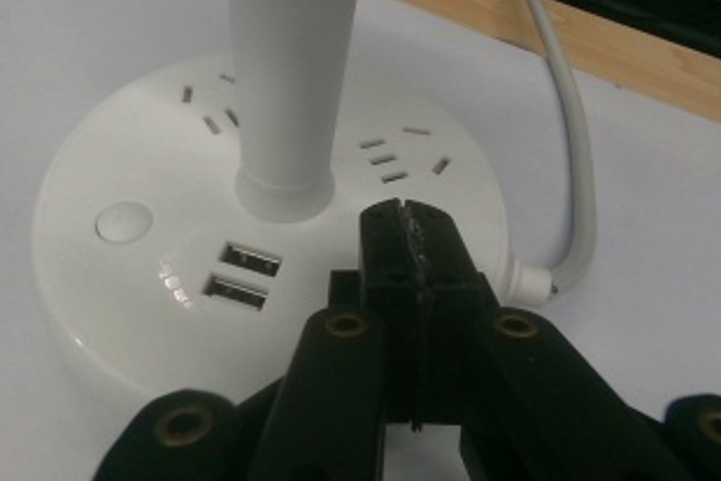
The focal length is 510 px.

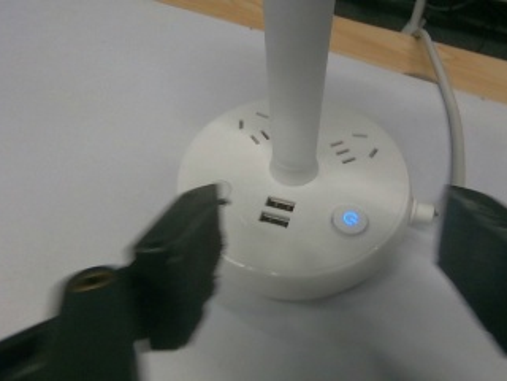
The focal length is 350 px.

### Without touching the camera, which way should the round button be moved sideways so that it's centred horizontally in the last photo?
left

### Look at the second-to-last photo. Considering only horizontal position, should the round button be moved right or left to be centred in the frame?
right

